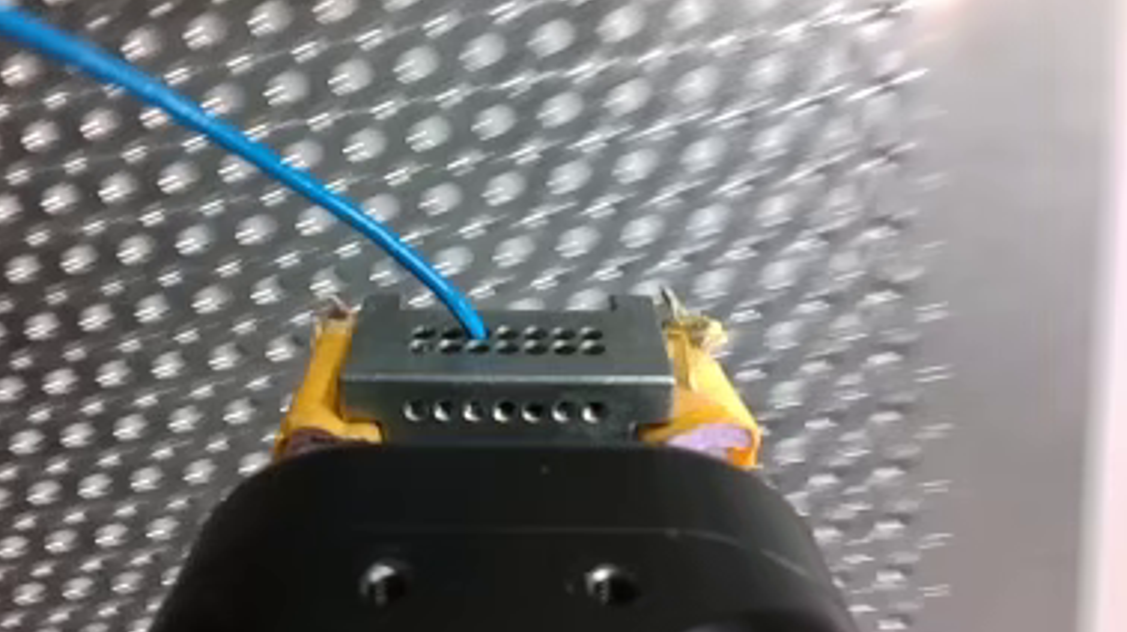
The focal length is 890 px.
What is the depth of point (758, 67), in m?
0.26
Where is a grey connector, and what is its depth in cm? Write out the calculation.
Position in the image: (502, 356)
Edge pixels: (341, 369), (672, 369)
Apparent span = 672 − 341 = 331 px
Actual span ≈ 4.3 cm
Distance = focal length × actual span / apparent span = 890 × 4.3 / 331 = 11.6 cm
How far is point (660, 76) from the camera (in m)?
0.26
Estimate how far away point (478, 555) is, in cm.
7.5
